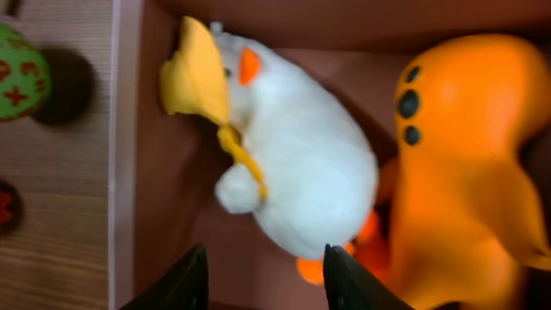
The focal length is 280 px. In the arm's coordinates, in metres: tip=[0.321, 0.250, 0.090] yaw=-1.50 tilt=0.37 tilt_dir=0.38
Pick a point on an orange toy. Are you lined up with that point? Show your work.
Orange toy: at (467, 238)
Spot straight below the gripper: (281, 226)
Gap right in the image ≈ 0.081 m
Gap up in the image ≈ -0.004 m
Image right, in the arm's axes = (cos(yaw), sin(yaw)) = (cos(-1.50), sin(-1.50)) = (0.071, -0.997)
Image up, in the arm's axes = (-sin(yaw), cos(yaw)) = (0.997, 0.071)
Move = gap right · image right + gap up · image up = 0.081 · (0.071, -0.997) + (-0.004) · (0.997, 0.071) = (0.002, -0.081) m
Target = tip + move = (0.321, 0.250) + (0.002, -0.081) = (0.323, 0.169) m
Length of the move = √(0.002² + (-0.081)²) = 0.081 m
Lined up (within 0.02 m)? 0.081 ≥ 0.02, so no
